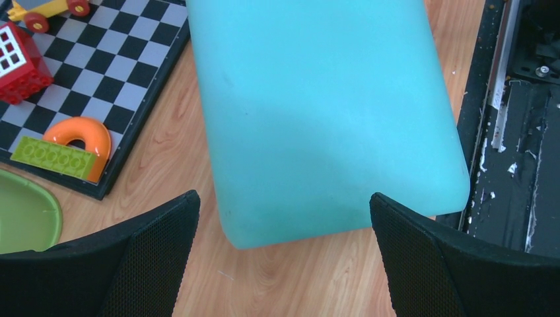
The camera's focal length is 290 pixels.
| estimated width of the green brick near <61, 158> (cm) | 3.3 |
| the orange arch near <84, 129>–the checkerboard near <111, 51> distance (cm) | 12.9 |
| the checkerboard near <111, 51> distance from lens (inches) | 16.1 |
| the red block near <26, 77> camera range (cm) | 37.4 |
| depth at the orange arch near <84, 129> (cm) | 36.0 |
